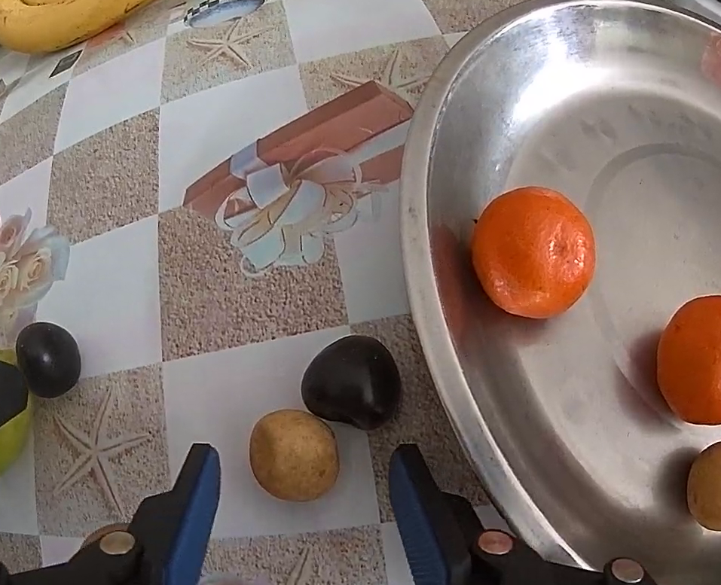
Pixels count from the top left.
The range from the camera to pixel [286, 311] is fifteen centimetres.
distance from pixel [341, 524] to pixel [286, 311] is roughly seven centimetres
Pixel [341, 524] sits twelve centimetres from the camera.
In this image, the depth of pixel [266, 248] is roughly sixteen centimetres.
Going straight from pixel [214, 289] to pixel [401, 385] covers seven centimetres.
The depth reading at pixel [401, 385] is thirteen centimetres.
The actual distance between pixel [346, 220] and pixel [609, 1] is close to fifteen centimetres.
